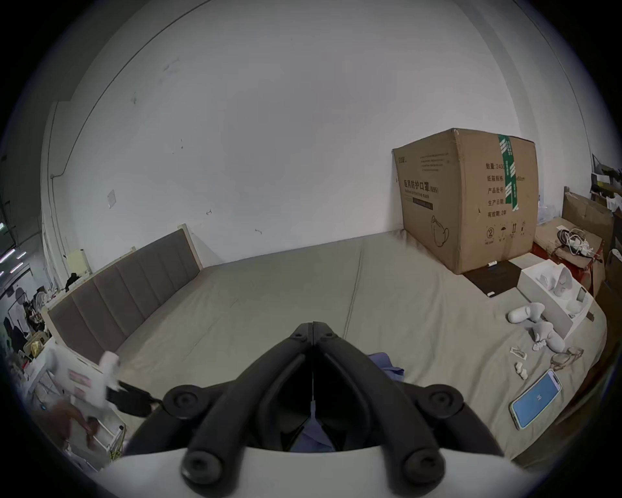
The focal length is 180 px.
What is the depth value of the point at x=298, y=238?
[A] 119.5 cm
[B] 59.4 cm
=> [A]
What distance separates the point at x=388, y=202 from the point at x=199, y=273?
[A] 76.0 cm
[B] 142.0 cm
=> [B]
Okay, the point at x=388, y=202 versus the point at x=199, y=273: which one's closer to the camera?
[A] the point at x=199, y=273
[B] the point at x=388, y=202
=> [B]
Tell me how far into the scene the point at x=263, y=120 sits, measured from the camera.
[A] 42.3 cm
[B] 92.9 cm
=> [B]
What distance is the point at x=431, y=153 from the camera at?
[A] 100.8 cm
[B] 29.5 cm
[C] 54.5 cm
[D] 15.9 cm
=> [C]
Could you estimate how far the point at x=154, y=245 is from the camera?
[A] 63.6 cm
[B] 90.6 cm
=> [B]
